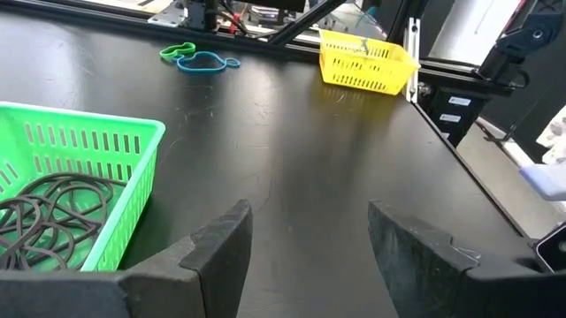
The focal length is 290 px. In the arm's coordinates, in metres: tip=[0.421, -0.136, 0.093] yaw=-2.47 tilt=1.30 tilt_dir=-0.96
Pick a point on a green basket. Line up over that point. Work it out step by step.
Green basket: at (105, 151)
Spot straight below the gripper: below the picture
Offset right in the picture ≈ -0.131 m
Offset up in the picture ≈ 0.094 m
Picture right, in the arm's axes = (cos(yaw), sin(yaw)) = (cos(-2.47), sin(-2.47)) = (-0.783, -0.622)
Picture up, in the arm's axes = (-sin(yaw), cos(yaw)) = (0.622, -0.783)
Move = offset right · picture right + offset up · picture up = -0.131 · (-0.783, -0.622) + 0.094 · (0.622, -0.783) = (0.161, 0.008) m
Target = tip + move = (0.421, -0.136) + (0.161, 0.008) = (0.582, -0.128) m
Distance to move = √(0.161² + 0.008²) = 0.161 m
Already lined up (within 0.02 m)? 0.161 ≥ 0.02, so no
